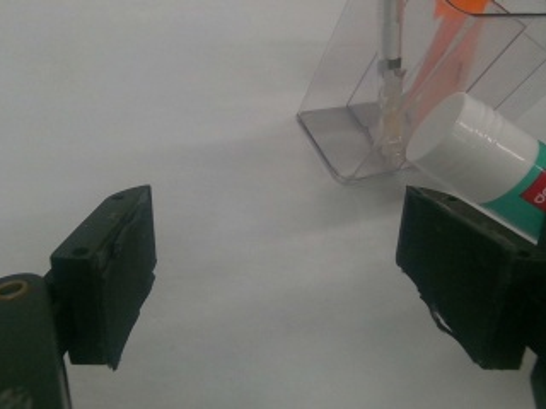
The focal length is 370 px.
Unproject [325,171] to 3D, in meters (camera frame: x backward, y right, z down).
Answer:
(-0.221, 0.030, -0.019)

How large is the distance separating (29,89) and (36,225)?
90 mm

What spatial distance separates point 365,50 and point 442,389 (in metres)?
0.167

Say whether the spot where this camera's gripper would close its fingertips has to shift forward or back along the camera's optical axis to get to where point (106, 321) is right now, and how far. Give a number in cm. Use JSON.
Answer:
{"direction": "back", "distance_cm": 4.6}

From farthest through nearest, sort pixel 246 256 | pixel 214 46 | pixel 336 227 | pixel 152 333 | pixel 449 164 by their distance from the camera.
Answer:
pixel 214 46 > pixel 336 227 > pixel 246 256 > pixel 152 333 > pixel 449 164

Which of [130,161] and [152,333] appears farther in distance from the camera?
[130,161]

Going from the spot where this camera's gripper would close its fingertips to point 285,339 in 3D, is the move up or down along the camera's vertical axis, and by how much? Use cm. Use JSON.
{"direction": "down", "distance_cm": 5.4}

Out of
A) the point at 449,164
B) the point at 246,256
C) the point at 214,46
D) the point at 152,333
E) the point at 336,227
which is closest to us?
the point at 449,164

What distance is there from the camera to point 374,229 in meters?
0.206

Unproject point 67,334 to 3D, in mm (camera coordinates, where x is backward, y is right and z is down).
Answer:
(-65, -38, 24)

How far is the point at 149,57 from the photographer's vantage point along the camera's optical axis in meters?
0.236

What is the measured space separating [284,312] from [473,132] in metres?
0.099

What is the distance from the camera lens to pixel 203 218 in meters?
0.177

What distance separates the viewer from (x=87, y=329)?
0.066 meters

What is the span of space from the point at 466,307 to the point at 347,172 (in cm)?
14.8

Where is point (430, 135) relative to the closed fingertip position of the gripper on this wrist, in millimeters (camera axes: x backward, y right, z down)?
(-8, 50, -24)

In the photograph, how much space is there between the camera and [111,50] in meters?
0.230

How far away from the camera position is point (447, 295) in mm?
86

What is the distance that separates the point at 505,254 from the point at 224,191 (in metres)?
0.139

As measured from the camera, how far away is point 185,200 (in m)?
0.180

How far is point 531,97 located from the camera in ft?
0.705

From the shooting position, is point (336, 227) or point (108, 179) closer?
point (108, 179)

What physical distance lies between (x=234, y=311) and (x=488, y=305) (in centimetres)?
10.3

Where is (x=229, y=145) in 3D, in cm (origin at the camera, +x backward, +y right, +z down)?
(-21.1, -2.5, -3.4)

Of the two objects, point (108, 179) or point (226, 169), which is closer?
point (108, 179)

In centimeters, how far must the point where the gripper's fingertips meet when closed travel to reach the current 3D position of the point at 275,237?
7.3

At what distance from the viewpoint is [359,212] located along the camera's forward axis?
21.0 centimetres
